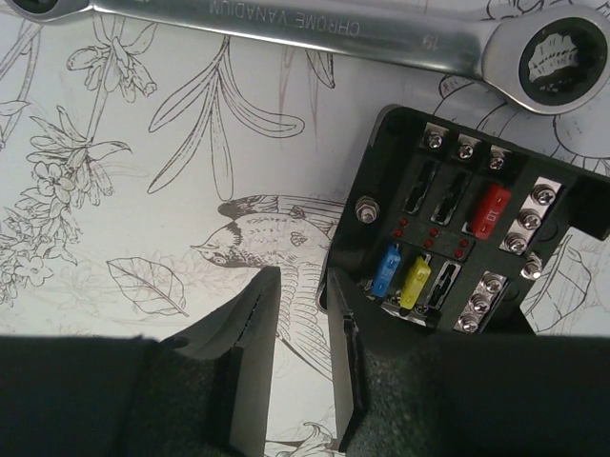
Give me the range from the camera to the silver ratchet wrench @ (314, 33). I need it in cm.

Approx. 14.1 cm.

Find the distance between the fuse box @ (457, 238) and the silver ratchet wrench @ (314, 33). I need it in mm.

Approx. 98 mm.

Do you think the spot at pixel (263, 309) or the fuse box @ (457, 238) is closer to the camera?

The spot at pixel (263, 309).

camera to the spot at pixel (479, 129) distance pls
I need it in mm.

Approx. 152 mm.

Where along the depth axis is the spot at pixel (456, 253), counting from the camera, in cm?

Approx. 15.4 cm.

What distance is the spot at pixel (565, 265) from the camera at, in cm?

Approx. 16.9 cm.

